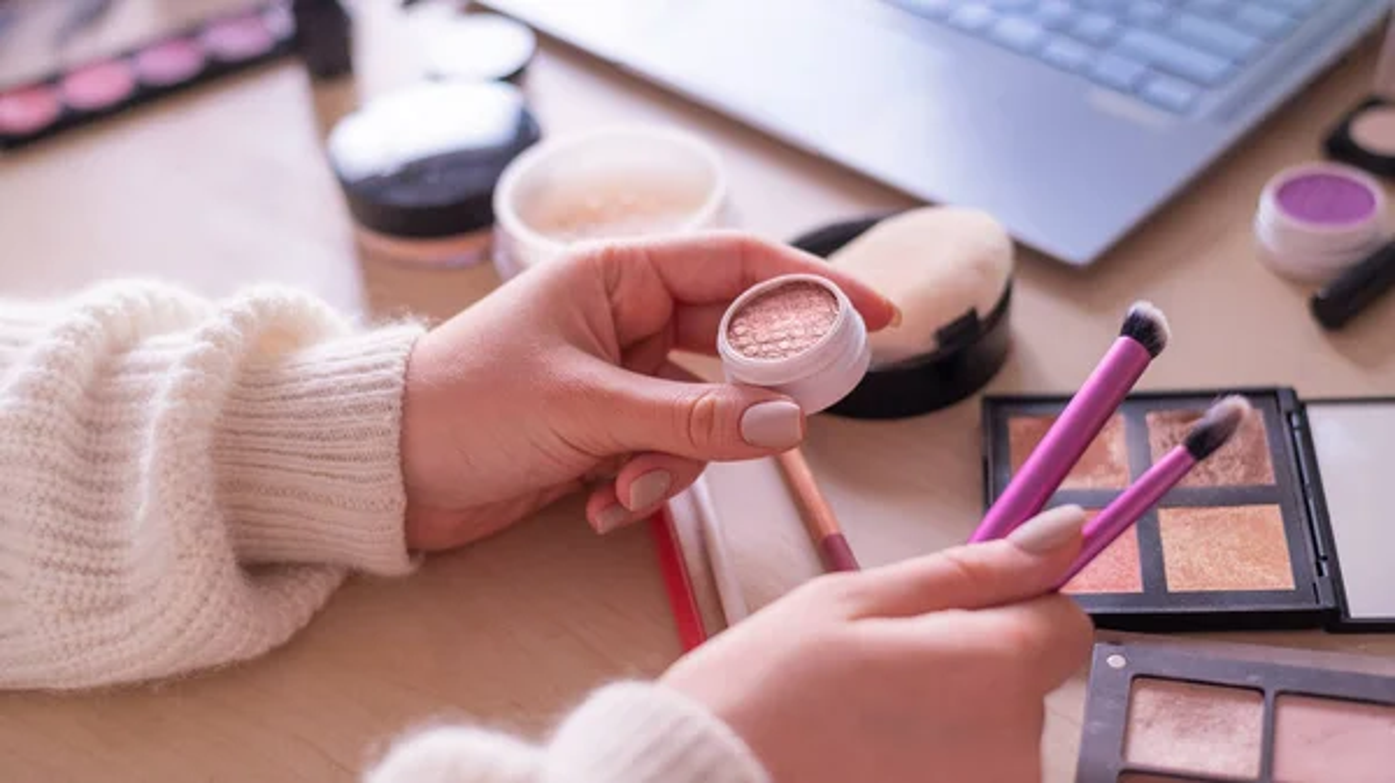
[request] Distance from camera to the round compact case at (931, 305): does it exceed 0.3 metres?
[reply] Yes
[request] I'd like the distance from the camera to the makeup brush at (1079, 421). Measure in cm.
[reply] Roughly 49.5 centimetres
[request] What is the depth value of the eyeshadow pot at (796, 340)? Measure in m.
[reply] Roughly 0.524 metres
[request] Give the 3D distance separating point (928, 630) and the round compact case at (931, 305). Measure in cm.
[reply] Roughly 12.1 centimetres
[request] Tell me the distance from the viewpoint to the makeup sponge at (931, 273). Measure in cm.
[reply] Roughly 58.0 centimetres
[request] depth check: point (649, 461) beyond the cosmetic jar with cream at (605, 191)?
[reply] No
